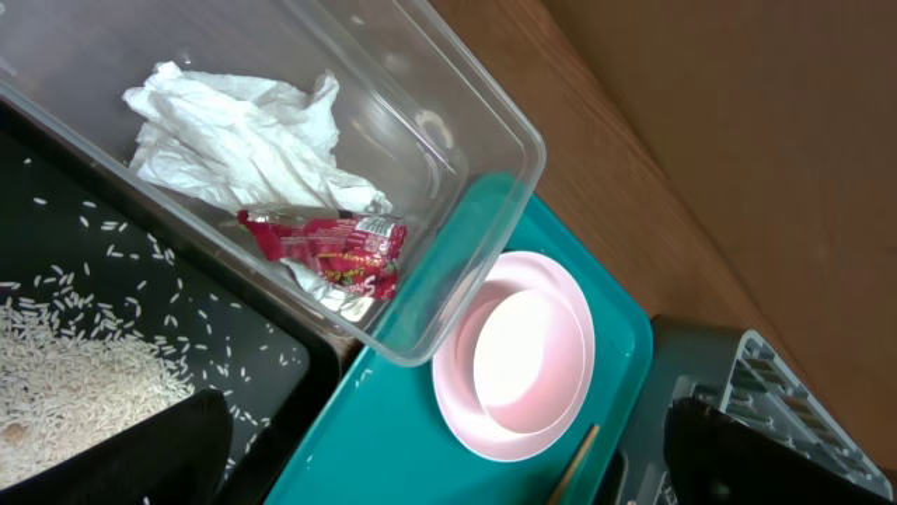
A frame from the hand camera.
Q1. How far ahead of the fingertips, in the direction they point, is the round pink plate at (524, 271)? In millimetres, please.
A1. 304 millimetres

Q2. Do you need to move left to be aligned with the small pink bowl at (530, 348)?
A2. No

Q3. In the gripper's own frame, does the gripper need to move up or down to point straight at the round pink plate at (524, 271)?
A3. Down

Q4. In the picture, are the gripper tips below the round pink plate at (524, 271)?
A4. Yes

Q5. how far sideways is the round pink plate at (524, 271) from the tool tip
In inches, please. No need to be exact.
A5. Right 3 inches

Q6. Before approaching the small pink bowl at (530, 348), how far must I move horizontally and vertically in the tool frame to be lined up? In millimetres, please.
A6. Right 76 millimetres, down 201 millimetres

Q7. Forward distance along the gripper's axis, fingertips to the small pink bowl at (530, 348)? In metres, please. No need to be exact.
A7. 0.28 metres

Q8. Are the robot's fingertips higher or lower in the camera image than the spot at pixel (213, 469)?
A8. Higher

